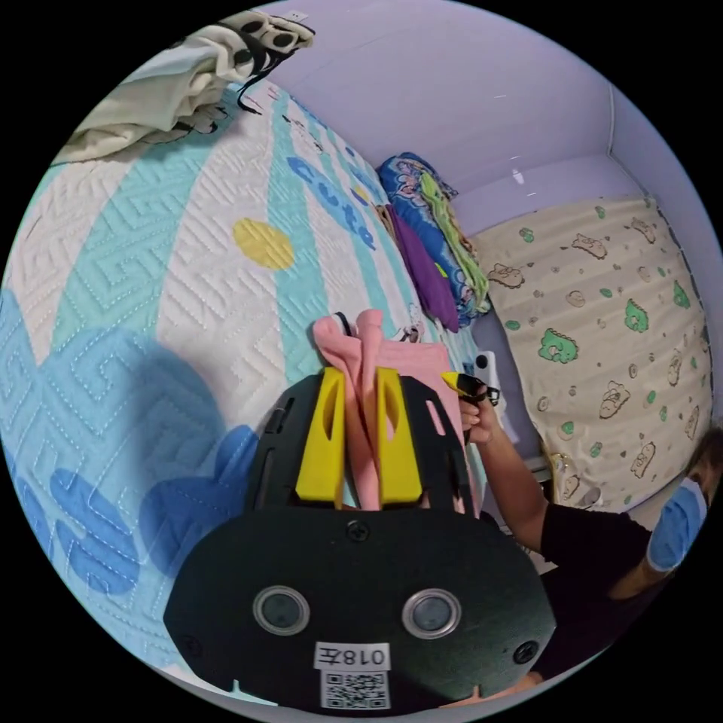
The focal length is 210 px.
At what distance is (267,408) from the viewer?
14.2cm

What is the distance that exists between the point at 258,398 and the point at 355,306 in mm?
204

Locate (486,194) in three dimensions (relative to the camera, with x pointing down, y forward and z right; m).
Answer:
(-1.568, 1.338, 1.106)

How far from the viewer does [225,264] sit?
141 mm

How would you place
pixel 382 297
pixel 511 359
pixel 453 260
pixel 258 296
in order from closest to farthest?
1. pixel 258 296
2. pixel 382 297
3. pixel 453 260
4. pixel 511 359

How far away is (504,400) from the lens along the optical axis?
131.2 centimetres

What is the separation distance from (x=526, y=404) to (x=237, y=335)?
5.605ft

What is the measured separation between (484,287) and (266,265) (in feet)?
3.79

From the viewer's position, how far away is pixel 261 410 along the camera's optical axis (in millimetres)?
138

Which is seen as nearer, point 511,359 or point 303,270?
point 303,270

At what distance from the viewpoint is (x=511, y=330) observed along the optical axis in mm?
1248

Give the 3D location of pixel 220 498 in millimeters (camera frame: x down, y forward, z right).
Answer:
(76, 93, -84)

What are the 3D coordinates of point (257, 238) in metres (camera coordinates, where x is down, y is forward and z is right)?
(-0.132, 0.177, -0.109)

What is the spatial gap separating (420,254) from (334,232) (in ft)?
1.54

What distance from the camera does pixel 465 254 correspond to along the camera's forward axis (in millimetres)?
1009

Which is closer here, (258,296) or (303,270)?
(258,296)

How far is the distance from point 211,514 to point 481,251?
1.94 m

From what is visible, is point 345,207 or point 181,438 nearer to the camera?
point 181,438

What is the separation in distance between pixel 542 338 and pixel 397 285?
1324 millimetres

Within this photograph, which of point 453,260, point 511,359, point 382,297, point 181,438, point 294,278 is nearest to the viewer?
point 181,438

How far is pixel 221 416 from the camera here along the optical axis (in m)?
0.11

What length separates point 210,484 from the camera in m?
0.09

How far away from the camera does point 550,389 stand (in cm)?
115.5
